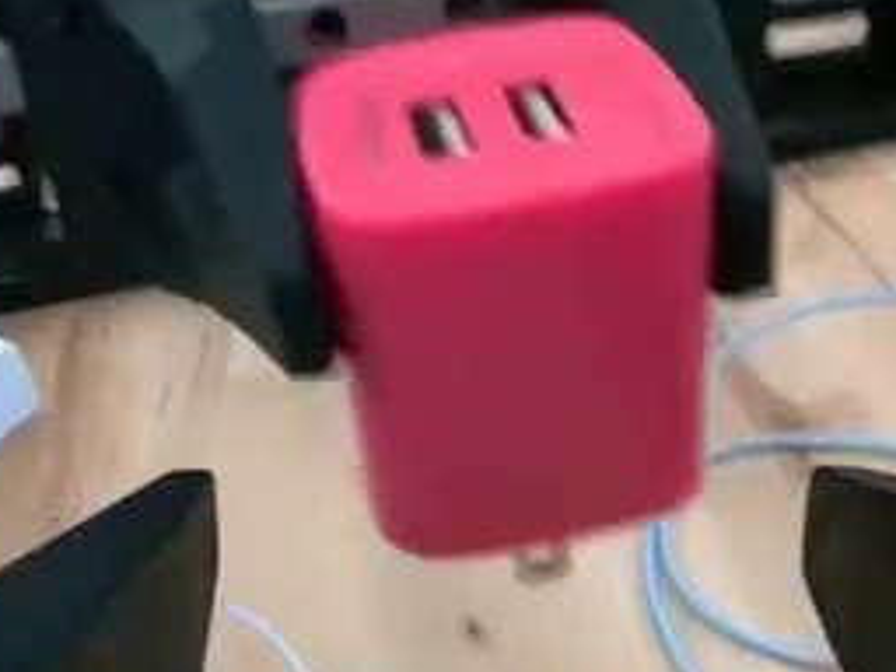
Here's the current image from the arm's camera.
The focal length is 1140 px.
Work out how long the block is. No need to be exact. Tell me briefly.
Probably 2 inches.
